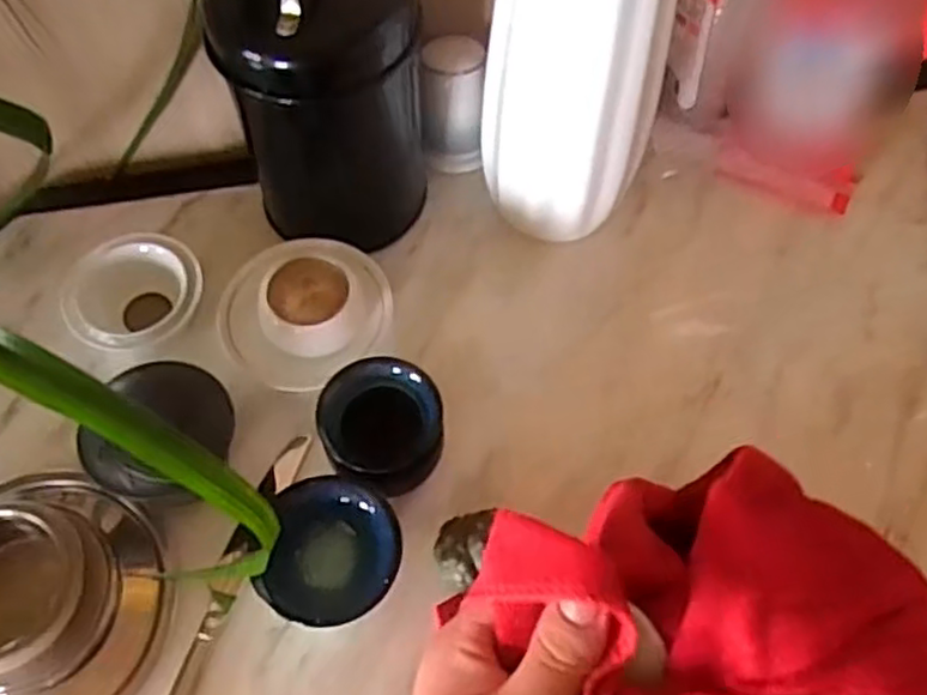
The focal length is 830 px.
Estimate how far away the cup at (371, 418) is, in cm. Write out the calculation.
Endpoints: (388, 356), (388, 497)
Physical size ≈ 7.1 cm
Size in pixels = 497 - 356 = 141 px
Distance from the camera = focal length × physical size / size in pixels = 830 × 7.1 / 141 = 41.8 cm
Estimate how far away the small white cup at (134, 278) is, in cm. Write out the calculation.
Endpoints: (63, 290), (202, 290)
Physical size ≈ 7.9 cm
Size in pixels = 202 - 63 = 139 px
Distance from the camera = focal length × physical size / size in pixels = 830 × 7.9 / 139 = 47.2 cm
